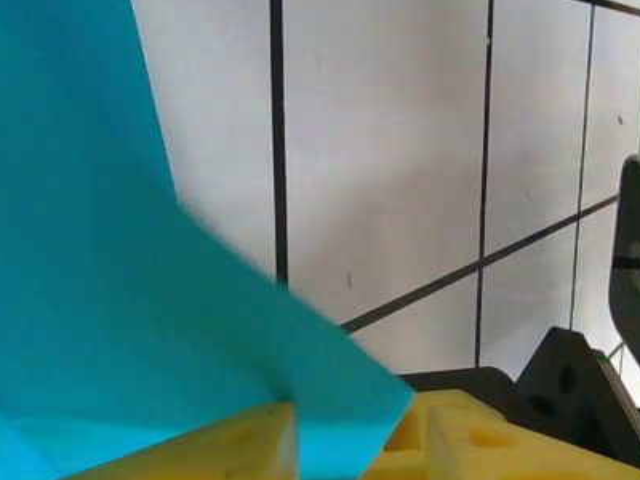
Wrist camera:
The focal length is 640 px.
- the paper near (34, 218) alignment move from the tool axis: left by 5 centimeters, up by 3 centimeters
